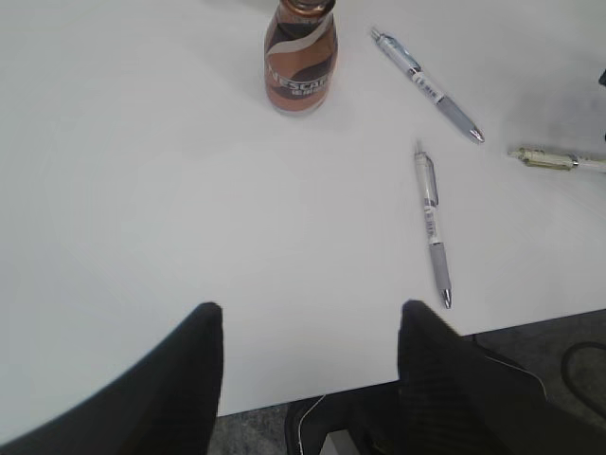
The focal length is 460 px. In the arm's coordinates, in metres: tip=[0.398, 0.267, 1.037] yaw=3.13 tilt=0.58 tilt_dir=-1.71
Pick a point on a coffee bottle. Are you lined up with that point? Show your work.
Coffee bottle: at (301, 33)
Where the gripper would land: (279, 318)
Offset right in the image ≈ 0.008 m
Offset up in the image ≈ 0.189 m
Image right, in the arm's axes = (cos(yaw), sin(yaw)) = (cos(3.13), sin(3.13)) = (-1.000, 0.012)
Image up, in the arm's axes = (-sin(yaw), cos(yaw)) = (-0.012, -1.000)
Move = offset right * image right + offset up * image up = 0.008 * (-1.000, 0.012) + 0.189 * (-0.012, -1.000) = (-0.010, -0.189) m
Target = tip + move = (0.398, 0.267) + (-0.010, -0.189) = (0.388, 0.078) m
Distance to move = sqrt((-0.010)^2 + (-0.189)^2) = 0.189 m
Lined up (within 0.02 m)? 0.189 >= 0.02, so no
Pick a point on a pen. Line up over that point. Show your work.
Pen: at (388, 43)
Where the gripper would land: (279, 318)
Offset right in the image ≈ 0.098 m
Offset up in the image ≈ 0.255 m
Image right, in the arm's axes = (cos(yaw), sin(yaw)) = (cos(3.13), sin(3.13)) = (-1.000, 0.012)
Image up, in the arm's axes = (-sin(yaw), cos(yaw)) = (-0.012, -1.000)
Move = offset right * image right + offset up * image up = 0.098 * (-1.000, 0.012) + 0.255 * (-0.012, -1.000) = (-0.101, -0.254) m
Target = tip + move = (0.398, 0.267) + (-0.101, -0.254) = (0.297, 0.013) m
Distance to move = sqrt((-0.101)^2 + (-0.254)^2) = 0.273 m
Lined up before moving (within 0.02 m)? 0.273 >= 0.02, so no
